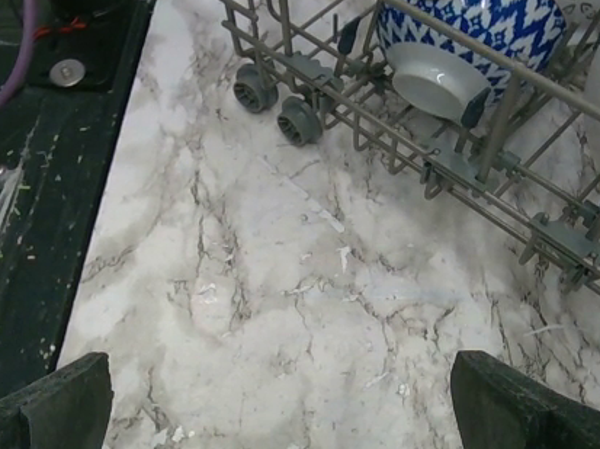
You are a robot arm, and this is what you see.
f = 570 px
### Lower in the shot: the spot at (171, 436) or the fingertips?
The spot at (171, 436) is lower in the shot.

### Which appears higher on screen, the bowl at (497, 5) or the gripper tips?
In the shot, the bowl at (497, 5) appears higher than the gripper tips.

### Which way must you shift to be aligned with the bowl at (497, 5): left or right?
Right, no doubt.

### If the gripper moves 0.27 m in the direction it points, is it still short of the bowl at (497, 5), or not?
no

